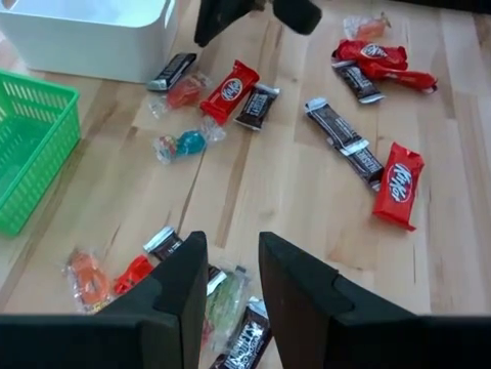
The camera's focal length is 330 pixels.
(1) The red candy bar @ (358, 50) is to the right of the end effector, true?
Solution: yes
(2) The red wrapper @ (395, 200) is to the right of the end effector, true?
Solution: yes
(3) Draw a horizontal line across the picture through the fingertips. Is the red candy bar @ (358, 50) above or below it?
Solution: above
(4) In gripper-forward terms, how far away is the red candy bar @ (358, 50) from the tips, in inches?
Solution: 13.6 in
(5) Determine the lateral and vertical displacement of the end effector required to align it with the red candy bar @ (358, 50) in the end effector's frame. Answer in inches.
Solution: right 7.1 in / up 3.0 in
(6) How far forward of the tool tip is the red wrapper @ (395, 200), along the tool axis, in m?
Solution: 0.190 m
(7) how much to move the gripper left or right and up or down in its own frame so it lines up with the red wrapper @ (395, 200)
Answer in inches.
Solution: right 6.7 in / down 2.4 in
